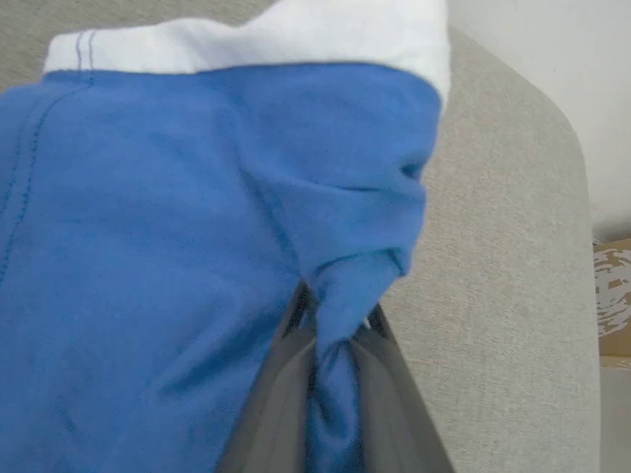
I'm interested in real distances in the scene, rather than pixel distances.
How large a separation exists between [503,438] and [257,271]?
0.190m

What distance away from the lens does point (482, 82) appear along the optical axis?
30.5 cm

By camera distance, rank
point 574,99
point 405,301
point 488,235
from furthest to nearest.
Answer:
point 574,99 > point 488,235 > point 405,301

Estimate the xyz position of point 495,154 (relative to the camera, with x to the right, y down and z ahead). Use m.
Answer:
(0.141, -0.064, 0.277)

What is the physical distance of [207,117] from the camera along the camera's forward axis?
0.137 metres

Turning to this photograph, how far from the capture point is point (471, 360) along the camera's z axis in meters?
0.206

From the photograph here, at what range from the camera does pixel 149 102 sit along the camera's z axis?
0.140 meters

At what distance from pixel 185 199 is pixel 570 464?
28.4 centimetres

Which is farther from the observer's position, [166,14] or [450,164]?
[450,164]

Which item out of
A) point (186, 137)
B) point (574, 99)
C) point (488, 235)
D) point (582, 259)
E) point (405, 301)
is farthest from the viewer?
point (574, 99)

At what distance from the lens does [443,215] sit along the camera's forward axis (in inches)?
9.13

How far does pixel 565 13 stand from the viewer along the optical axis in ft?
1.258

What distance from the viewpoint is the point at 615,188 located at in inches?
23.16

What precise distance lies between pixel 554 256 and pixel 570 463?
0.147m

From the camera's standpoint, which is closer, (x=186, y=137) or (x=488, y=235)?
(x=186, y=137)

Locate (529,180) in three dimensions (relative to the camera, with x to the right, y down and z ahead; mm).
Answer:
(175, -46, 284)

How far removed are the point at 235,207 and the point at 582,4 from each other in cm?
46.2

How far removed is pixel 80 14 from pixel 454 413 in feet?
0.931

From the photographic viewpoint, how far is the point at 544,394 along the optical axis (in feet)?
0.726

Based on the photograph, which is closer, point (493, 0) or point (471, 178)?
point (471, 178)

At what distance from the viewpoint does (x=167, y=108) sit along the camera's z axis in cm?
13.8

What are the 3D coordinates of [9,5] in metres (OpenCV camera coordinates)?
(-0.140, -0.106, 0.172)

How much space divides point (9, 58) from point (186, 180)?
112 mm
